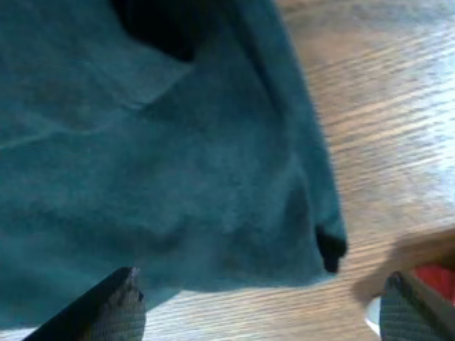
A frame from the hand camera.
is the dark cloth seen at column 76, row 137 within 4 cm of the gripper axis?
No
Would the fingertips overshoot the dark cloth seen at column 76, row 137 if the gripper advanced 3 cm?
No
